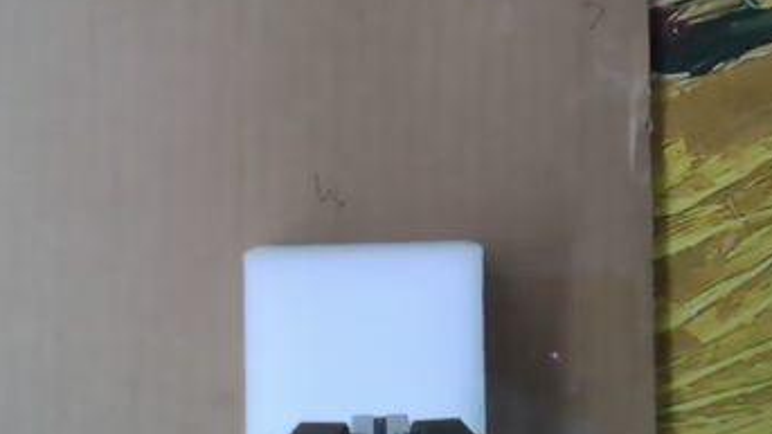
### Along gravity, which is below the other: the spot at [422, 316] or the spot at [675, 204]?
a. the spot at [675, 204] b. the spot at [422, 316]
a.

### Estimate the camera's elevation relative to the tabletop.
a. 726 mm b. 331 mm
b.

